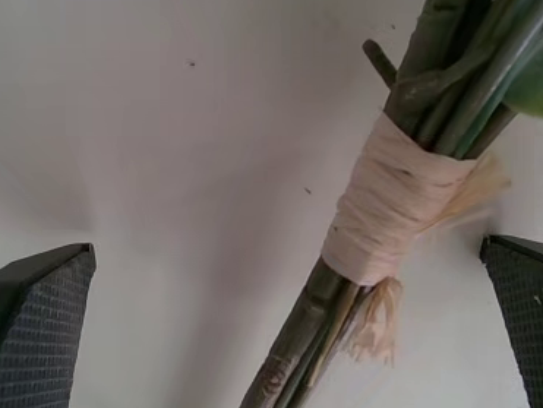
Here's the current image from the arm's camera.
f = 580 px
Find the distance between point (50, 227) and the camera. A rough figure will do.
Roughly 11 centimetres

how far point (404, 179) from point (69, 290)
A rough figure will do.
Roughly 5 centimetres

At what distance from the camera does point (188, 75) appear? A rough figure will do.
Roughly 10 centimetres

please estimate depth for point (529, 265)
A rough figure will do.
Roughly 9 centimetres

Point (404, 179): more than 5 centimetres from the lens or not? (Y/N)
Y

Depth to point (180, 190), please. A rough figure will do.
Roughly 11 centimetres

